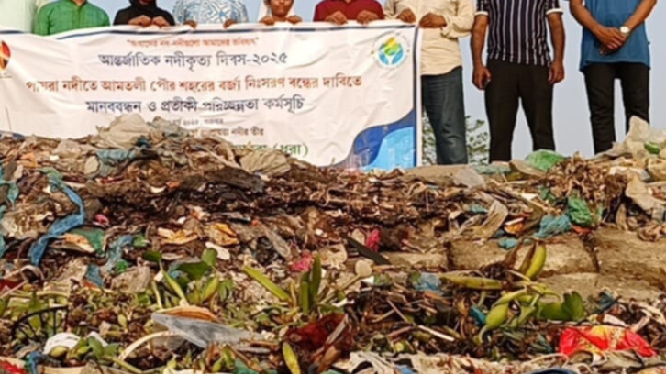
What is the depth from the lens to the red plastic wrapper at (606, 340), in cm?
393.8
